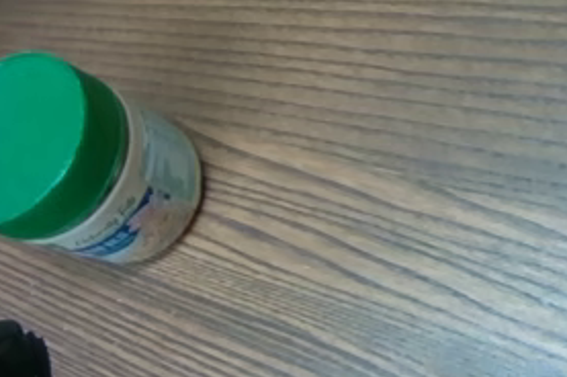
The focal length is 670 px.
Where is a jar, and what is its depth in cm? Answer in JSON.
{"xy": [66, 169], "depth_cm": 22.1}
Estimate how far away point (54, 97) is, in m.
0.234
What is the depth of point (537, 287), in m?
0.250
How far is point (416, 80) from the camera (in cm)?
29.4
